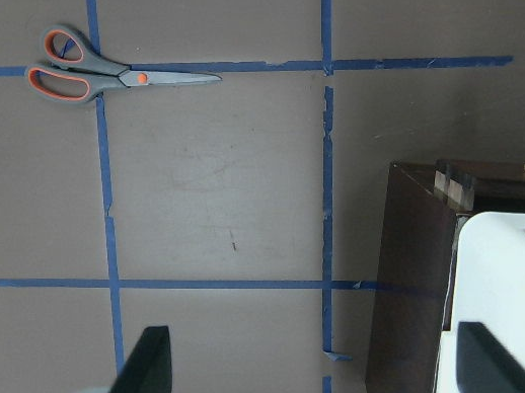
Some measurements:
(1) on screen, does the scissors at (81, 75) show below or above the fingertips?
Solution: above
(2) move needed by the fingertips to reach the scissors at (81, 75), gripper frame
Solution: 21.3cm to the left, then 11.9cm up, then 34.1cm forward
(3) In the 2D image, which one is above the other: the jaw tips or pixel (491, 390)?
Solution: the jaw tips
